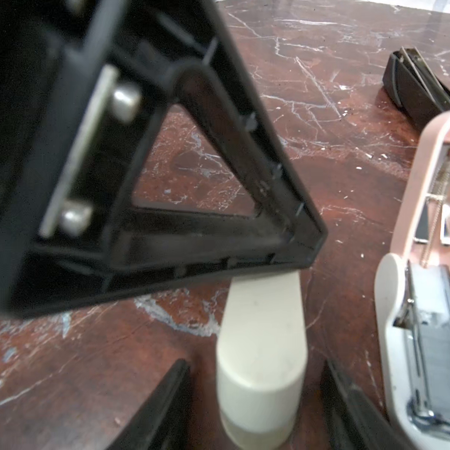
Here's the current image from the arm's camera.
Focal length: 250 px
In a horizontally flipped copy of this photo, which side would the cream mini stapler be on compared with the grey strip, right or left?
Answer: Right.
If this photo were mirrored top-to-bottom, would the grey strip appear on the left or right of the cream mini stapler?
Answer: Right.
